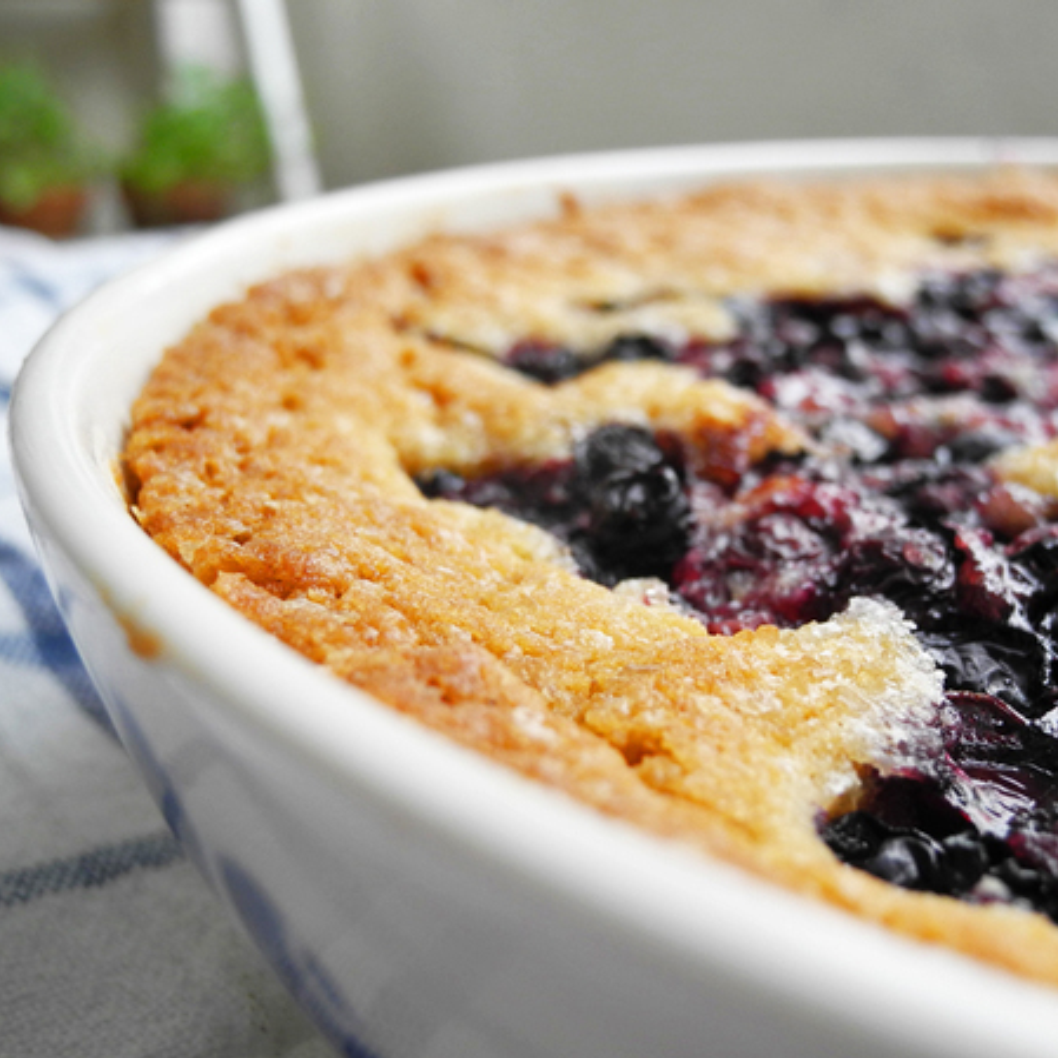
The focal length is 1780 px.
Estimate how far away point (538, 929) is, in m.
0.521
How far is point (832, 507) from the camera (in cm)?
67.9
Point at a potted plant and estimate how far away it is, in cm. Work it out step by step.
Position in the image: (196, 151)
Endpoints: (140, 225), (246, 81)
Size in the image = sqrt((246 - 140)**2 + (225 - 81)**2) = 179 px
Actual size ~ 18.5 cm
Depth = focal length * actual size / size in the image = 1780 * 18.5 / 179 = 184.0 cm
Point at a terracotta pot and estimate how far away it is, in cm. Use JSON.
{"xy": [43, 210], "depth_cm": 178.1}
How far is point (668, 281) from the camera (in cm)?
84.1
